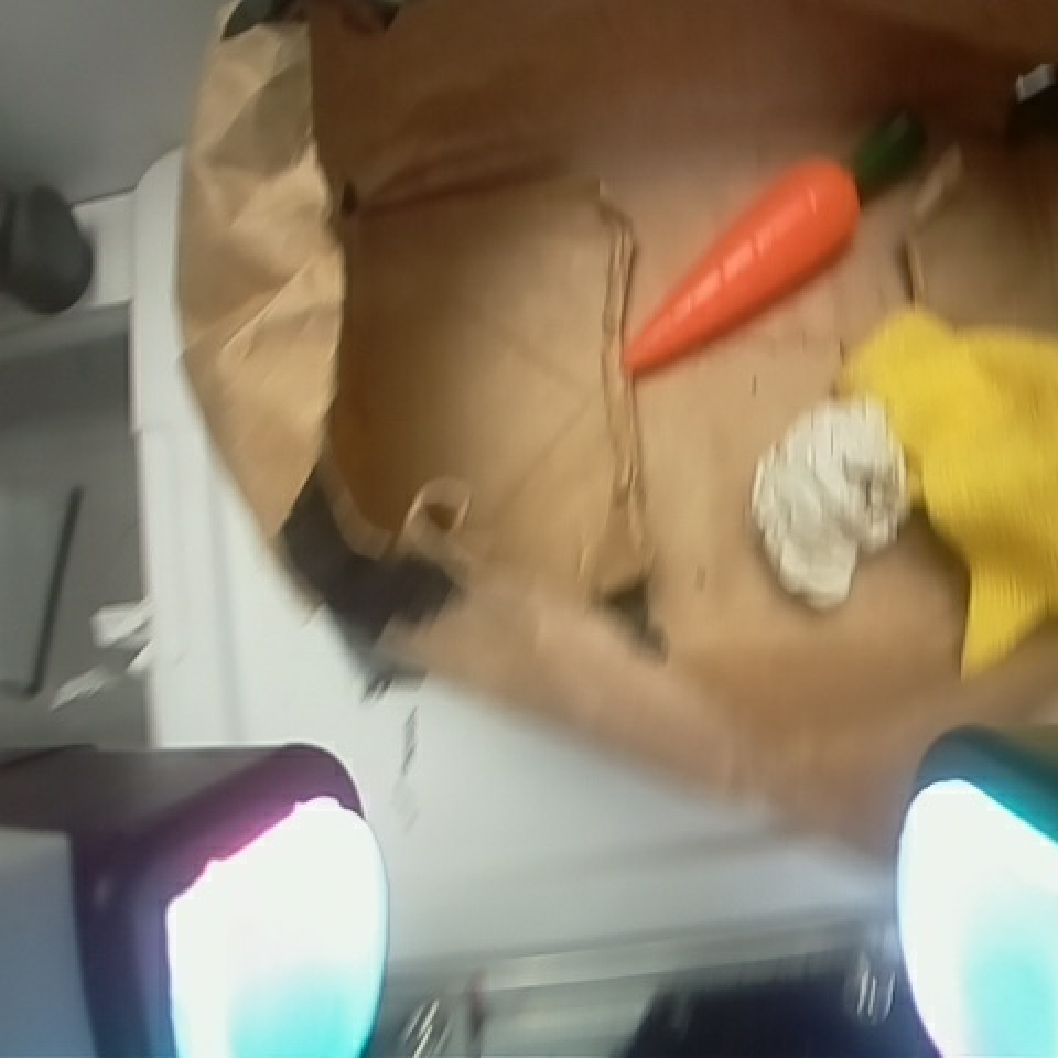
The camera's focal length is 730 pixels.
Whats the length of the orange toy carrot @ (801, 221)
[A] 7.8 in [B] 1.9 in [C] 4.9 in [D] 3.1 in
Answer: C
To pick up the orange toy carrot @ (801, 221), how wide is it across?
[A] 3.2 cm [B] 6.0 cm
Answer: A
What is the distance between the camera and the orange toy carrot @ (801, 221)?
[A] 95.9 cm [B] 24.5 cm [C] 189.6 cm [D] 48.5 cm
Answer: B
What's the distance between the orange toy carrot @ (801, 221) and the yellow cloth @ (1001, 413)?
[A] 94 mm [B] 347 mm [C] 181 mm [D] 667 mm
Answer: A
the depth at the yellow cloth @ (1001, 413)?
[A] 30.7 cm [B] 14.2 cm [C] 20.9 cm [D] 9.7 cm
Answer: C
